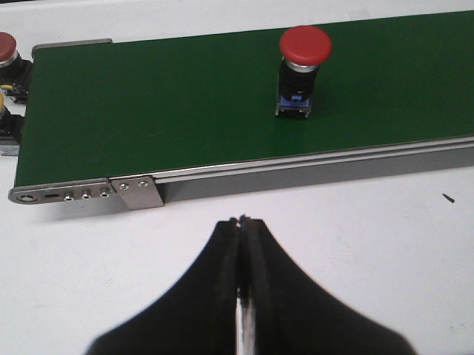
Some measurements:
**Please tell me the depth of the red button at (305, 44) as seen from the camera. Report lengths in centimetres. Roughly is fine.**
27 centimetres

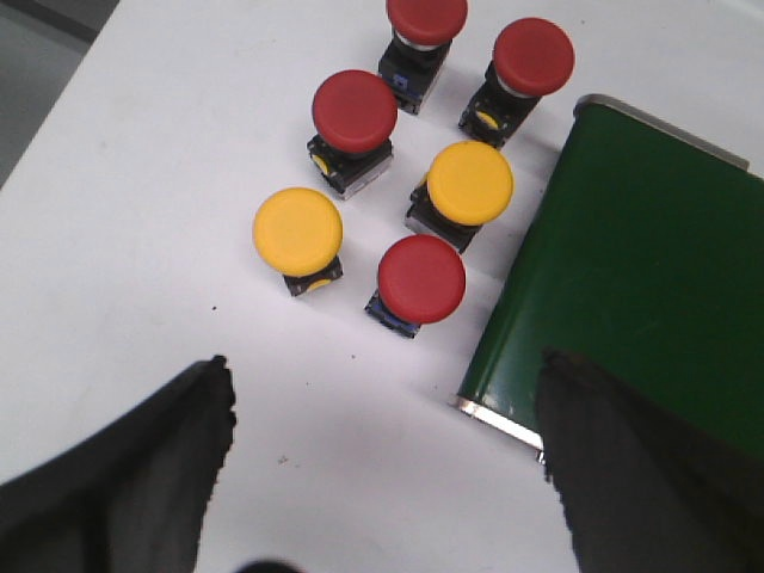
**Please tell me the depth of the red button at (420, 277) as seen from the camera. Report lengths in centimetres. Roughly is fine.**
25 centimetres

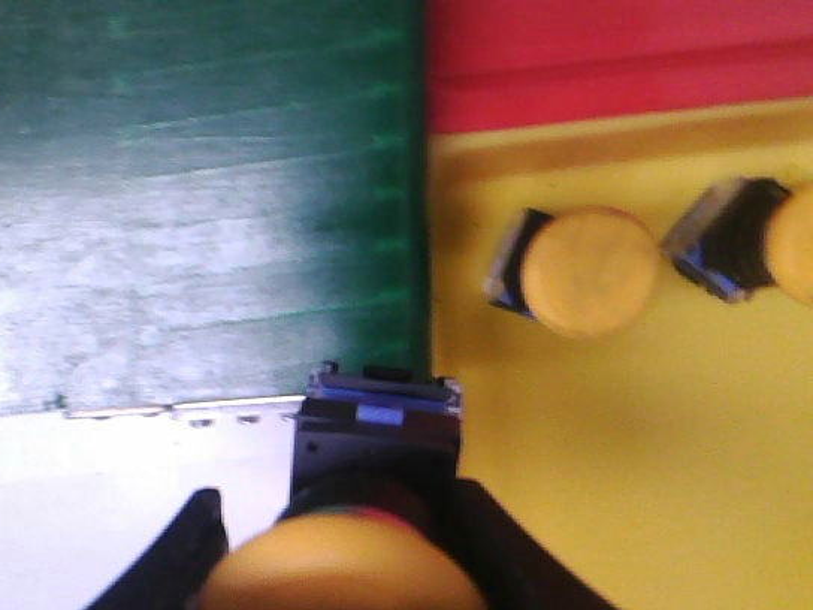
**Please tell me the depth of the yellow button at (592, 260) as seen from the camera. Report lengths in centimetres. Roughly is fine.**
21 centimetres

